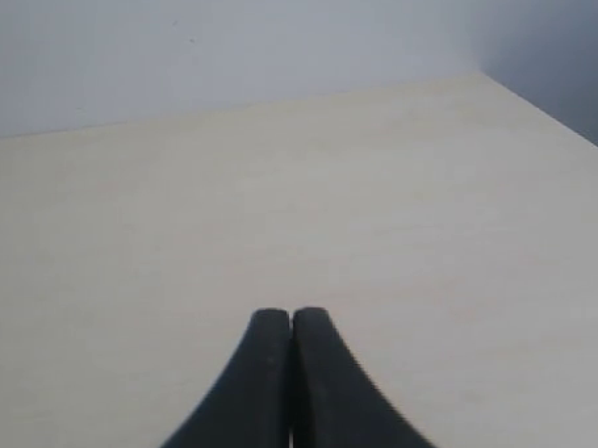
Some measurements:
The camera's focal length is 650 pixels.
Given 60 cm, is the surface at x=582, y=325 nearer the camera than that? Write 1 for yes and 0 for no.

1

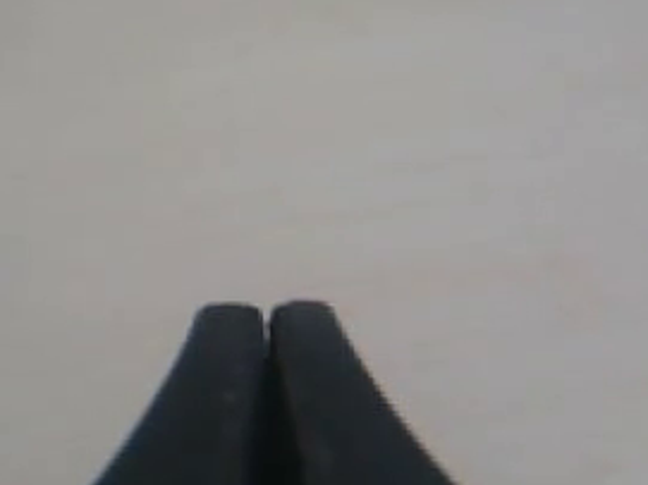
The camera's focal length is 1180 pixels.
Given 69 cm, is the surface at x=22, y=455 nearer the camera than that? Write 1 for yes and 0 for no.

1

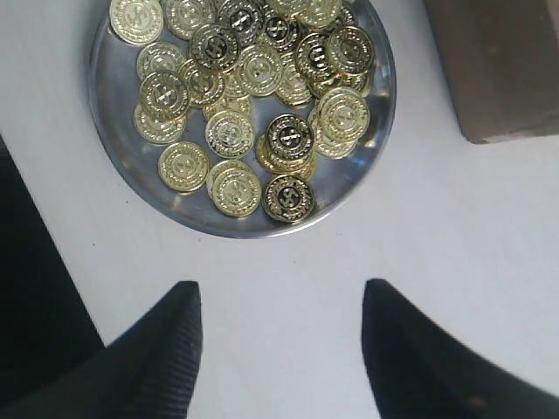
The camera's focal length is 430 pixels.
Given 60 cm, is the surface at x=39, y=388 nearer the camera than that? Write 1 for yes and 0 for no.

1

